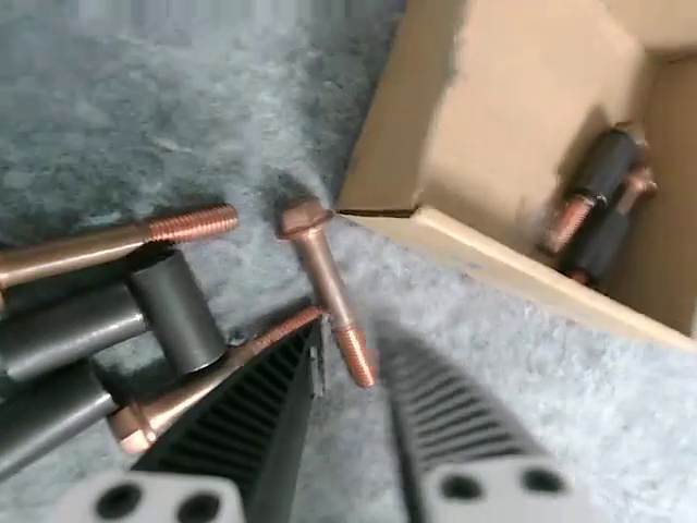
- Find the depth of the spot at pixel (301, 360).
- Close to 4.6 inches.
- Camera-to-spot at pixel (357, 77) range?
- Estimated at 7.1 inches.
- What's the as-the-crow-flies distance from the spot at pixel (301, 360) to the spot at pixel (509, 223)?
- About 5.4 inches.
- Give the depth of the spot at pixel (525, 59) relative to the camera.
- It's roughly 8.6 inches from the lens.
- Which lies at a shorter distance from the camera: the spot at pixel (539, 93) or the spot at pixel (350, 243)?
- the spot at pixel (350, 243)
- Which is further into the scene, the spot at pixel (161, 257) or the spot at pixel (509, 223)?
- The spot at pixel (509, 223), by depth.
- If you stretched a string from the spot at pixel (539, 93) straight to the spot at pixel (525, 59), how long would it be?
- About 0.6 inches, straight-line.
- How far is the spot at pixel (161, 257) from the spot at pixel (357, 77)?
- Somewhere around 3.8 inches.
